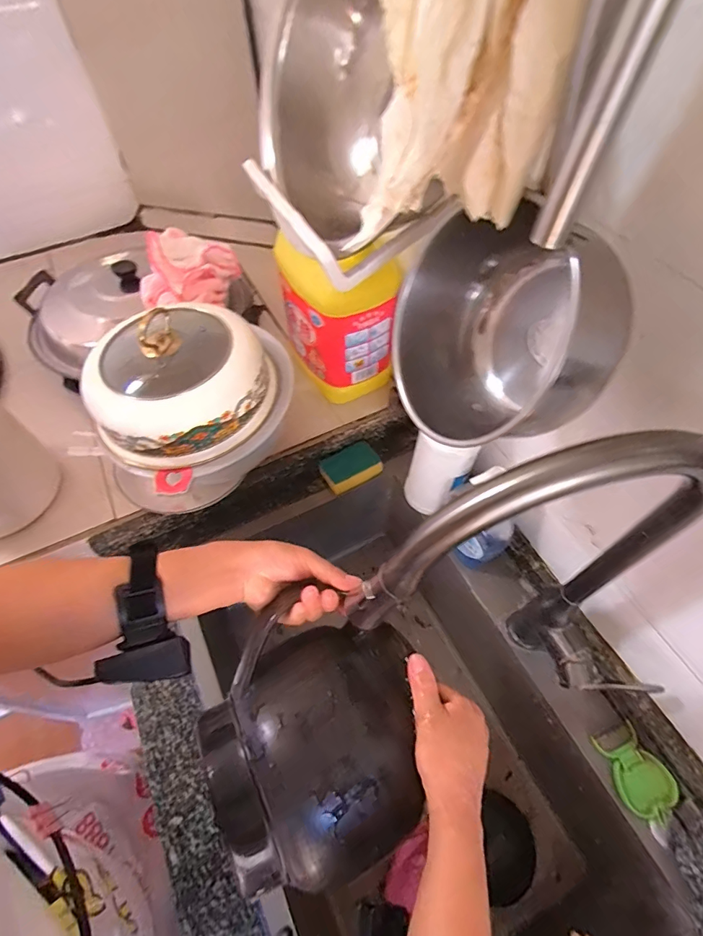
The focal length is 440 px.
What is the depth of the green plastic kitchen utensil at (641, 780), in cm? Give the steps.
Edges: (594, 737), (664, 824)
True size ≈ 12.6 cm
Size in pixels = √((664 − 594)² + (824 − 737)²) = 112 px
Distance = focal length × true size / size in pixels = 440 × 12.6 / 112 = 49.5 cm
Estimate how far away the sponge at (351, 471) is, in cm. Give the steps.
Edges: (325, 481), (377, 453)
True size ≈ 9.5 cm
Size in pixels = √((377 − 325)² + (481 − 453)²) = 59 px
Distance = focal length × true size / size in pixels = 440 × 9.5 / 59 = 70.8 cm
